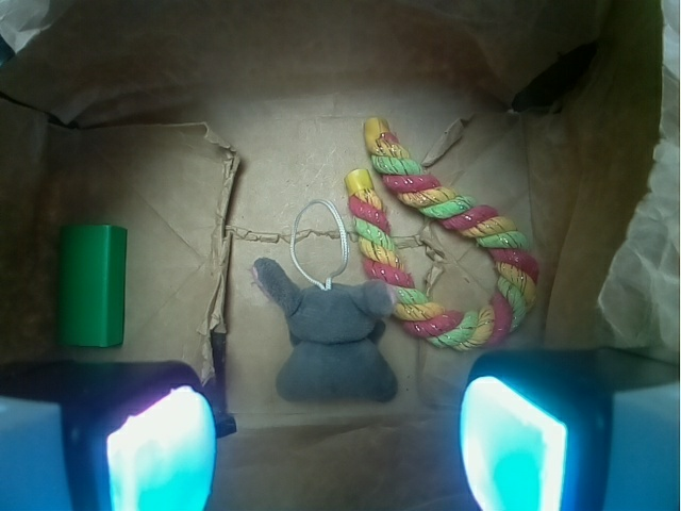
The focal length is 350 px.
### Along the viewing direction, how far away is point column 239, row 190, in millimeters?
roughly 188 mm

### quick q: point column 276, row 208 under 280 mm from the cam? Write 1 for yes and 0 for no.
1

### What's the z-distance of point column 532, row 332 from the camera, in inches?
roughly 6.6 in

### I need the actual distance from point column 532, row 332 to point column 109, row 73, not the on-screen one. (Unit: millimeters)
roughly 241 mm

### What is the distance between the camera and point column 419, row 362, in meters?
roughly 0.174 m

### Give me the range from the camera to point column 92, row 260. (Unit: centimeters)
roughly 17.7 cm

